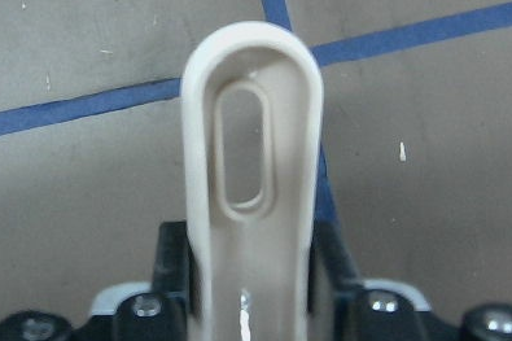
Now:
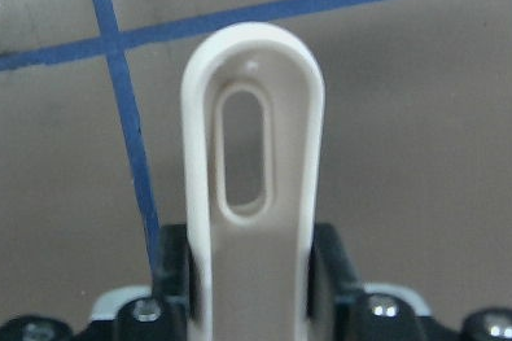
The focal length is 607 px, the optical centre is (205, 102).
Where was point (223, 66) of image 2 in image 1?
moved
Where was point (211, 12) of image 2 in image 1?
[412, 23]
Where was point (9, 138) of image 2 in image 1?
[161, 188]
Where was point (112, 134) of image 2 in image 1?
hidden
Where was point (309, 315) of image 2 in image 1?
moved
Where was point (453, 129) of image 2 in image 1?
out of view
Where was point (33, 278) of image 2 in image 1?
out of view
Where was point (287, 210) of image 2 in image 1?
moved
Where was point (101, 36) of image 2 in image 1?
hidden
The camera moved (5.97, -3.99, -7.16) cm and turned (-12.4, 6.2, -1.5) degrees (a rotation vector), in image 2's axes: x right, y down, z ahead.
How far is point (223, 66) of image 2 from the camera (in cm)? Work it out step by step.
In image 1: it moved, so can't triangulate
Depth by eye ≈ 13.8 cm
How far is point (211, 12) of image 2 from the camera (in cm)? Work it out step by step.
In image 1: (412, 23)
Lens distortion: small
Without the rotation = (412, 23) rotated by (12.4, -6.2, 1.5) degrees = (353, -107)
Disparity in x = 353 − 211 = 142 px
Pixels from centre = 353 − 205 = 148 px
Depth = (focal length × move right − pixels from centre × move ahead) ÷ disparity = (607 × 5.97 − 148 × (-7.16)) ÷ 142 = (3623.79 − (-1059.68)) ÷ 142 = 4683.47 ÷ 142 = 33.0 cm
